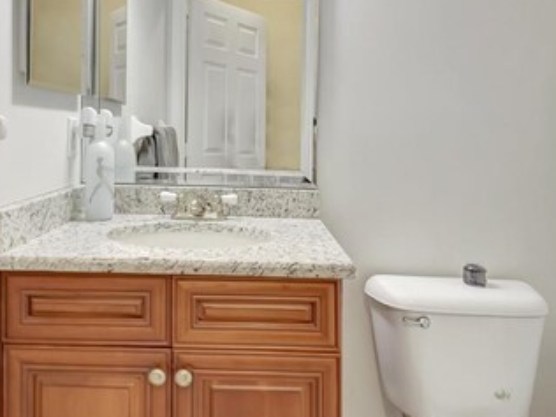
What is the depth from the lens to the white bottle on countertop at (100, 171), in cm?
143.4
